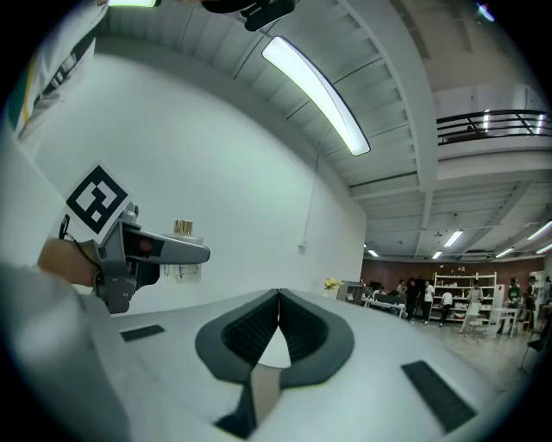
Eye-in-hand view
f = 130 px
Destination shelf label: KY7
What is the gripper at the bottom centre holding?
Nothing that can be seen
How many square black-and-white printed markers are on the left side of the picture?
There is one black-and-white marker.
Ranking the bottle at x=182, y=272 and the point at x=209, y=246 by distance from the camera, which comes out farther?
The point at x=209, y=246
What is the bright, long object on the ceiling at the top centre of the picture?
A ceiling light
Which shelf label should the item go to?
The item should go to the shelf labelled KY7.
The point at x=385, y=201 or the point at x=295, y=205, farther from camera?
The point at x=385, y=201
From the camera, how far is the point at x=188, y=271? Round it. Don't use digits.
Fifteen centimetres
